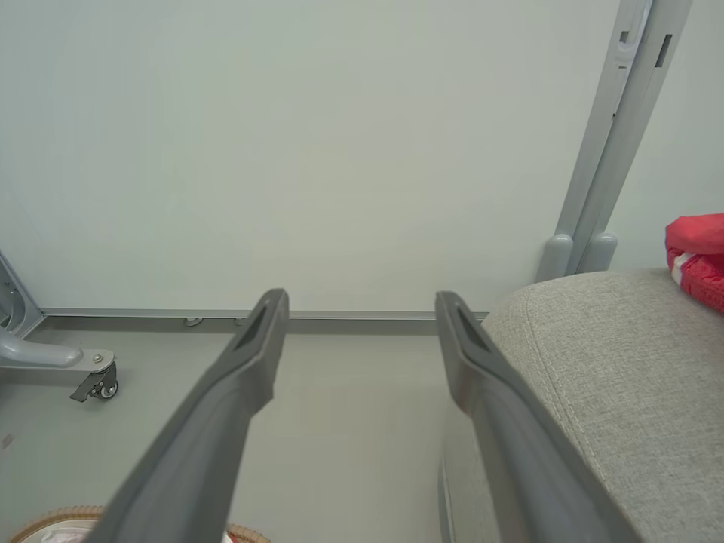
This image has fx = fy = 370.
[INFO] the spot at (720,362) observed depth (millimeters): 216
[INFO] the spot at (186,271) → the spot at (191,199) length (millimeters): 143
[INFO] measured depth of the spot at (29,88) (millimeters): 464
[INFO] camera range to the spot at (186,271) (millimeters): 636
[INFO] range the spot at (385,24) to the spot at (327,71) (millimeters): 85
